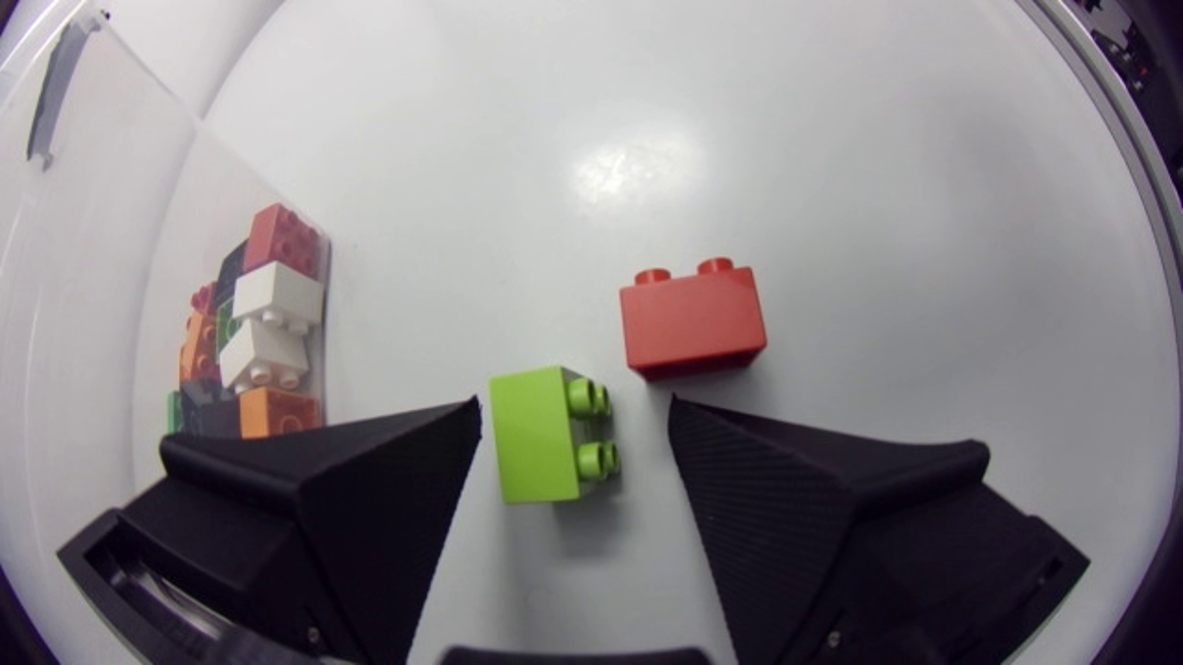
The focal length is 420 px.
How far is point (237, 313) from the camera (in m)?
0.11
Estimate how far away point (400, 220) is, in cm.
16.4
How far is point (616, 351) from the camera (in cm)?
12.3
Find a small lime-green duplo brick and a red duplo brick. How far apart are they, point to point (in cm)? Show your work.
Small lime-green duplo brick: at (548, 435), depth: about 9.1 cm
Red duplo brick: at (694, 324), depth: about 8.8 cm
Gap across the image: about 4.0 cm
Depth gap = 9.1 - 8.8 = 0.3 cm
Distance = sqrt(gap across the image^2 + depth gap^2) = sqrt(4.0^2 + 0.3^2) = 4.0 cm
